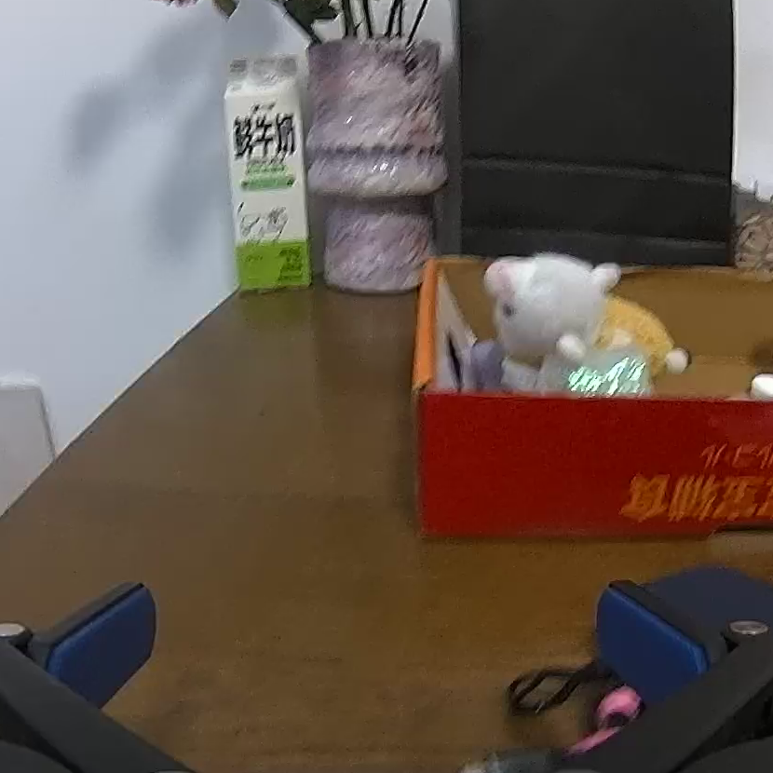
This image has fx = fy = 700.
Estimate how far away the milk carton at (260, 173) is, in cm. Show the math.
Physical size ≈ 7.3 cm
Edges: (230, 176), (305, 170)
Size in the image = √((305 − 230)² + (176 − 170)²) = 75 px
Distance = focal length × physical size ÷ size in the image = 700 × 7.3 ÷ 75 = 68.1 cm
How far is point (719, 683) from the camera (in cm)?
7.8
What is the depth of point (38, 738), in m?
0.067
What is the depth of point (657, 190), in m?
0.579
